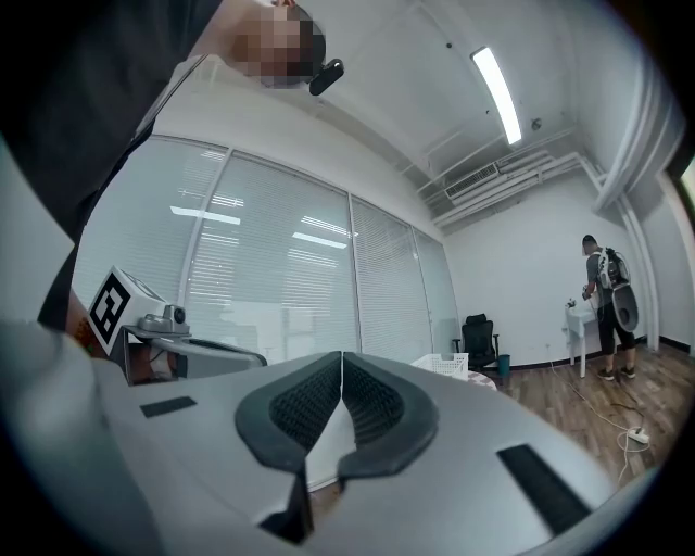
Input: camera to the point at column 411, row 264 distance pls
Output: 186.8cm
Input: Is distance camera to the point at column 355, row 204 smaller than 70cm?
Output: no
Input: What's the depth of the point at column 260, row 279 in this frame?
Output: 86.8cm
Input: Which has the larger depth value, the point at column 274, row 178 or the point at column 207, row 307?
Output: the point at column 274, row 178
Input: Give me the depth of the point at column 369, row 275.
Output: 141.0cm
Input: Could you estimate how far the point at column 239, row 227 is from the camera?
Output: 85.7cm
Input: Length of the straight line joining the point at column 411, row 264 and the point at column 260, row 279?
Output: 161.1cm
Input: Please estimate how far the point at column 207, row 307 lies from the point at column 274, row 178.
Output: 99.7cm
